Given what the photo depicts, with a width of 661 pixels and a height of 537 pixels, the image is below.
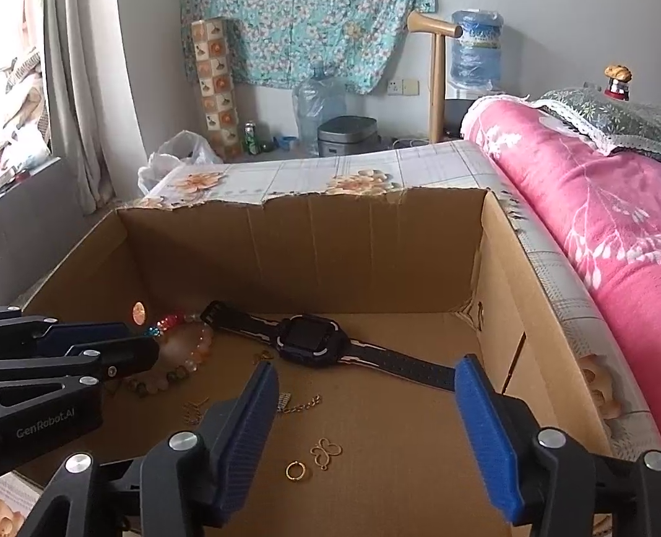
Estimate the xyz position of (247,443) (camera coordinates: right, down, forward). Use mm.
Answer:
(-21, 42, 84)

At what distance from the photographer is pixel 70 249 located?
4.585 feet

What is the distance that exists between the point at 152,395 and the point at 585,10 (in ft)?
7.823

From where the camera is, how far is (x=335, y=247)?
284 mm

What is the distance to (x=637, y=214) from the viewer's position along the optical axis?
354mm

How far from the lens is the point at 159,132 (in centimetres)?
172.7

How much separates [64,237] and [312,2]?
1637mm

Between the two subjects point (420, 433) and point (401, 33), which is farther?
point (401, 33)

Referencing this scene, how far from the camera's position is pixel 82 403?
9.8 cm

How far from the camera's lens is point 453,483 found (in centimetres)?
19.4

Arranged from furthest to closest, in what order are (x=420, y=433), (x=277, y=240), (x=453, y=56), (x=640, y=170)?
(x=453, y=56)
(x=640, y=170)
(x=277, y=240)
(x=420, y=433)

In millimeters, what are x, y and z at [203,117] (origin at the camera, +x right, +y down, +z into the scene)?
(-722, -837, 1938)

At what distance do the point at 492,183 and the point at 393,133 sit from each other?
166.9 cm

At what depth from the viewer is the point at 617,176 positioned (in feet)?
1.449

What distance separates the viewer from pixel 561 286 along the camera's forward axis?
29.9 centimetres

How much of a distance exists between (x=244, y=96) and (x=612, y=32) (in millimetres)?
2144

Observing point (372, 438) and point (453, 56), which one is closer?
point (372, 438)

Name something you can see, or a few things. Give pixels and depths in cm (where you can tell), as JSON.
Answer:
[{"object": "watch", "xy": [310, 341], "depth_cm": 28.1}, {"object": "ring", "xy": [296, 471]}]
